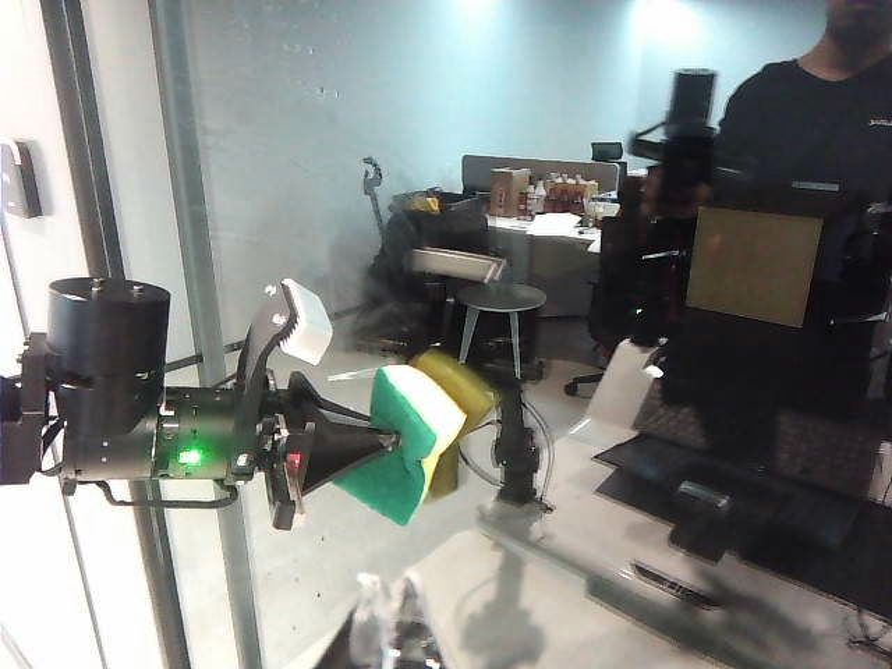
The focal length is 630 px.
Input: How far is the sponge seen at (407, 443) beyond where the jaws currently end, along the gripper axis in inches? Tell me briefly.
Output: Approx. 10.7 inches.
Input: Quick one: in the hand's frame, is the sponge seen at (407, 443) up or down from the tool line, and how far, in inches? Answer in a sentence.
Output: Go 8.5 inches down.
